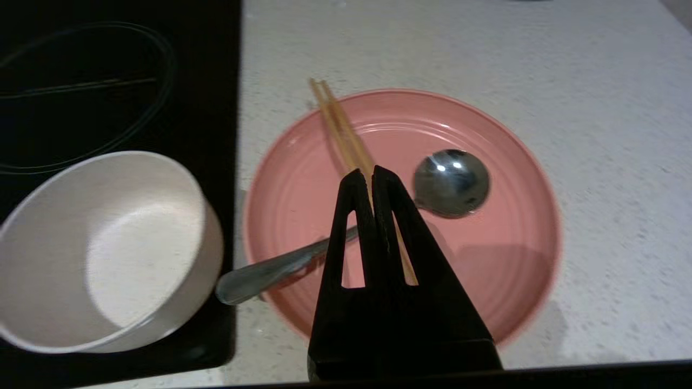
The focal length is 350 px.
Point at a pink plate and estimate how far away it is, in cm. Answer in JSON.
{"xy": [486, 270], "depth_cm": 21.9}
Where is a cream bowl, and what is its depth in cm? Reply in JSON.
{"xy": [108, 243], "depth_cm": 24.5}
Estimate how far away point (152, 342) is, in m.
0.209
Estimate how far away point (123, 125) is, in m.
0.312
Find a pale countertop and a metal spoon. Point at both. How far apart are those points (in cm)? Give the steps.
Pale countertop: pixel (567, 81), depth ≈ 31.2 cm
Metal spoon: pixel (451, 183), depth ≈ 24.3 cm
Offset in the image plane ≈ 15.7 cm
Depth offset = 31.2 - 24.3 = 6.9 cm
Distance = √(offset in the image plane² + depth offset²) = √(15.7² + 6.9²) = 17.1 cm
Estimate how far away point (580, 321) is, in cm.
21.2
